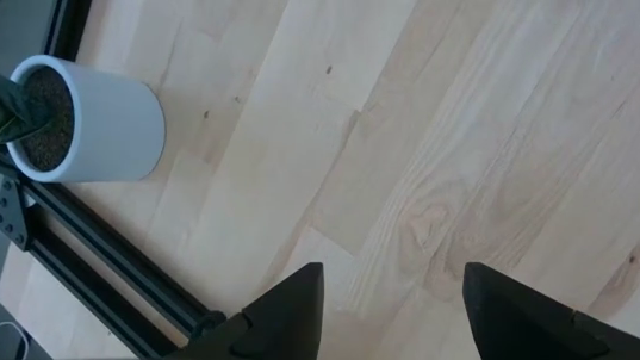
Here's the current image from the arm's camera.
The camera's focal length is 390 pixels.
The vertical component of the potted plant seen at (74,116)'s offset from the gripper axis, in the wrist image, is 3 centimeters up.
Measured left/right from the fingertips, the potted plant seen at (74,116) sits 22 centimeters left.
